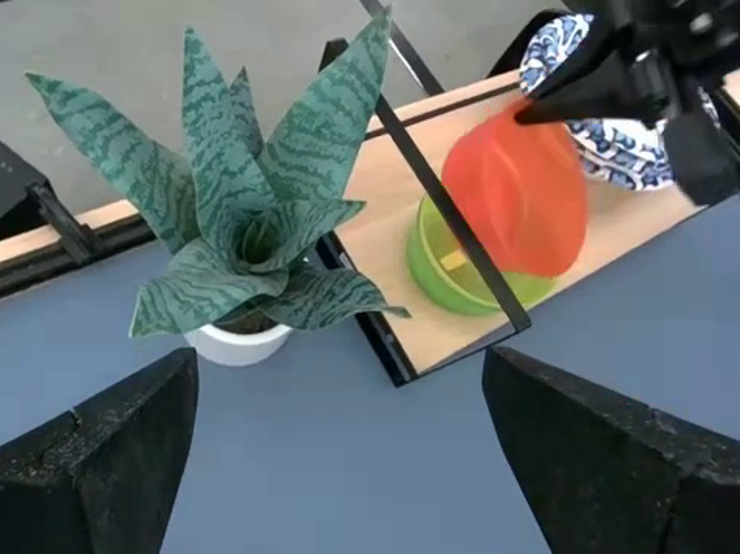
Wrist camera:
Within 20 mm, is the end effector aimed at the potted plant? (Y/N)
N.

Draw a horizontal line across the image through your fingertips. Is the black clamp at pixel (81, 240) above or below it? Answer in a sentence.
The black clamp at pixel (81, 240) appears above the fingertips in the image.

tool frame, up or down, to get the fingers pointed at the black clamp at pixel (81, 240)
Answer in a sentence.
To aim directly at the black clamp at pixel (81, 240), the end effector must shift, in its own frame, down.

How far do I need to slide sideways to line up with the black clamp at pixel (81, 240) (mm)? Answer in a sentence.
Relative to the jaws, the side-to-side position of the black clamp at pixel (81, 240) is 177 mm left.

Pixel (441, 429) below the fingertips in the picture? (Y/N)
Y.

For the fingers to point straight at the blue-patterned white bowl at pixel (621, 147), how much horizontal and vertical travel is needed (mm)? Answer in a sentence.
The alignment correction needed for the blue-patterned white bowl at pixel (621, 147) in the gripper's own frame is 272 mm right and 20 mm up.

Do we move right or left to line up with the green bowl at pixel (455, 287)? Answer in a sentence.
In the photo, the green bowl at pixel (455, 287) is found to the right of the gripper.

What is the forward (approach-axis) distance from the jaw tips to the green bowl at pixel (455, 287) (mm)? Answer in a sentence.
The gripper's remaining advance to be level with the green bowl at pixel (455, 287) is 250 mm.

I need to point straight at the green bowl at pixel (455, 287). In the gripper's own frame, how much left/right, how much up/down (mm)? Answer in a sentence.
To center the green bowl at pixel (455, 287) on the tool axis, the gripper moves 105 mm right and 72 mm down.

